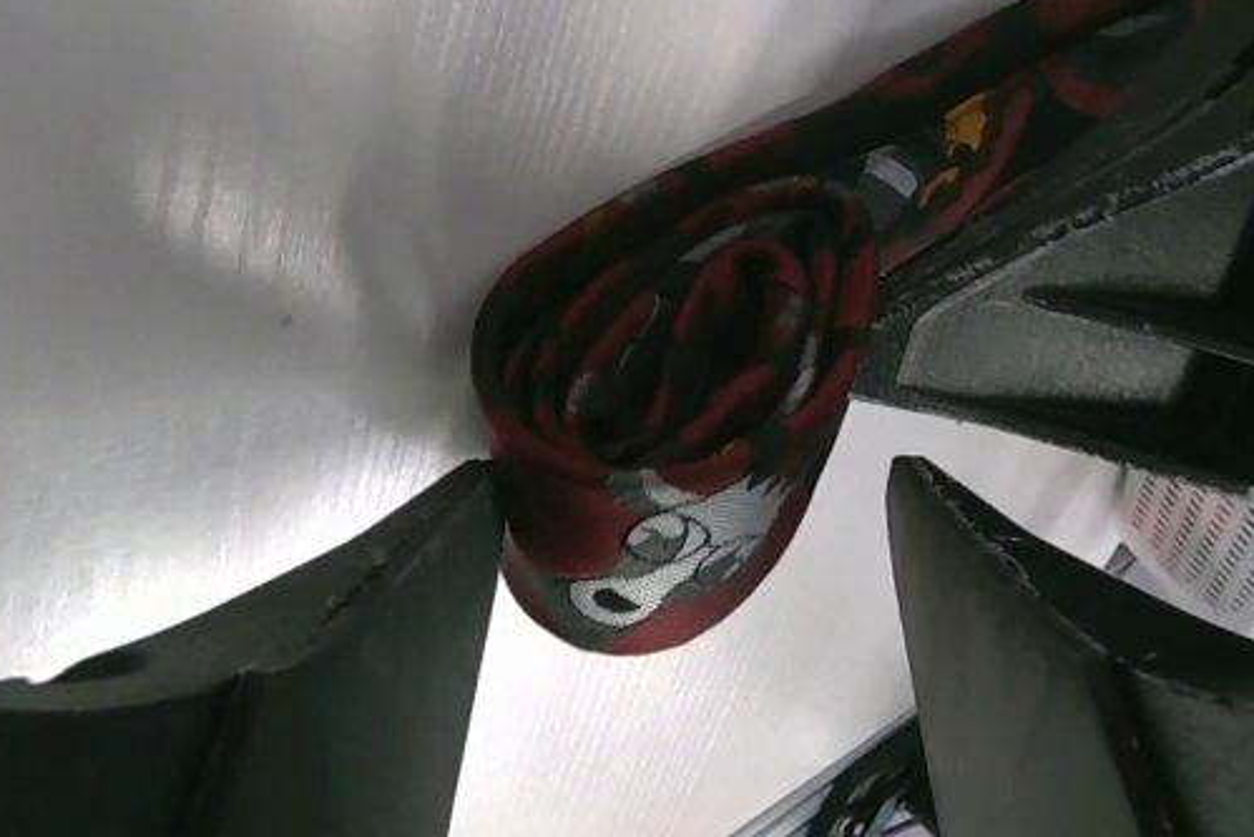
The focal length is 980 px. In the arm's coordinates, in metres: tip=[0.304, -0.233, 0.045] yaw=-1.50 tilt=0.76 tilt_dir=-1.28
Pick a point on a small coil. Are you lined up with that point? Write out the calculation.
Small coil: pixel (657, 380)
Going straight down, the gripper lands at: (681, 467)
Gap right in the image ≈ 0.004 m
Gap up in the image ≈ 0.011 m
Image right, in the arm's axes = (cos(yaw), sin(yaw)) = (cos(-1.50), sin(-1.50)) = (0.071, -0.997)
Image up, in the arm's axes = (-sin(yaw), cos(yaw)) = (0.997, 0.071)
Move = gap right × image right + gap up × image up = 0.004 × (0.071, -0.997) + 0.011 × (0.997, 0.071) = (0.011, -0.003) m
Target = tip + move = (0.304, -0.233) + (0.011, -0.003) = (0.315, -0.236) m
Length of the move = √(0.011² + (-0.003)²) = 0.011 m
Lined up (within 0.02 m)? 0.011 < 0.02, so yes
